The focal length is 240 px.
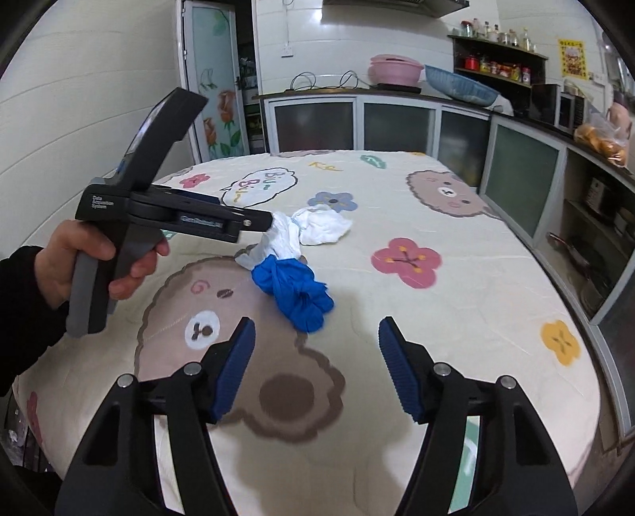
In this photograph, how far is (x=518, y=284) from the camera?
0.726ft

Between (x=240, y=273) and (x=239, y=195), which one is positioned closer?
(x=240, y=273)

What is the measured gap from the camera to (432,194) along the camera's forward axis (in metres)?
0.411

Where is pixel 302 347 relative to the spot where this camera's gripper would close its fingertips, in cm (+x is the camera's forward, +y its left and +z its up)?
(5.7, 1.4, -3.6)

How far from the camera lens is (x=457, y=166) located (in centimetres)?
131.6

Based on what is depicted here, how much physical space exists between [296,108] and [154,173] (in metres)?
1.250

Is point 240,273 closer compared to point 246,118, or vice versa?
point 240,273

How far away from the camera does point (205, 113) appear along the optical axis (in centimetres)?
169.9

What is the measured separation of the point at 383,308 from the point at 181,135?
0.221 metres

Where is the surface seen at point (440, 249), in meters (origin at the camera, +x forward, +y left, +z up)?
(0.281, -0.155, 0.010)

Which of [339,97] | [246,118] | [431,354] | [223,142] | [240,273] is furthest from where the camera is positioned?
[246,118]

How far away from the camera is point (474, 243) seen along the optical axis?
287 mm

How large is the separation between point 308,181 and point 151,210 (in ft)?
1.225

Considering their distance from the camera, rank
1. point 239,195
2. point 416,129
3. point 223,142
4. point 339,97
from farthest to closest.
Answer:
point 223,142, point 416,129, point 339,97, point 239,195

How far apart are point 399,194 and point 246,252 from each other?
0.936ft

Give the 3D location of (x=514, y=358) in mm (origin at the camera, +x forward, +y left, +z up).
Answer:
(152, -177, -91)

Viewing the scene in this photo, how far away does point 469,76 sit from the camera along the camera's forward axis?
1.257 meters

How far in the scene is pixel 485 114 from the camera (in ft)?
3.412

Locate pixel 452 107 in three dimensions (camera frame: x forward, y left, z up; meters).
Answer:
(1.054, -0.774, 0.869)

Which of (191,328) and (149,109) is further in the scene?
(149,109)

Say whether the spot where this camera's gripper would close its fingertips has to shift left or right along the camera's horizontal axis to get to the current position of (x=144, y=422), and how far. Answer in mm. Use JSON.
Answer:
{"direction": "left", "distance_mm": 57}

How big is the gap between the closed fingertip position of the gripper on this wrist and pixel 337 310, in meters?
0.091

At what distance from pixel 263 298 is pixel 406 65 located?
5.389 ft

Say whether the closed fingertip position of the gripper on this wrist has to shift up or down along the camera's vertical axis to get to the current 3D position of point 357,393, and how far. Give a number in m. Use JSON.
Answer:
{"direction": "down", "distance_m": 0.059}

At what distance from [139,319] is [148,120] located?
7.77 inches

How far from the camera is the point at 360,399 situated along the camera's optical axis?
0.148 meters

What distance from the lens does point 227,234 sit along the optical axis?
0.154 meters
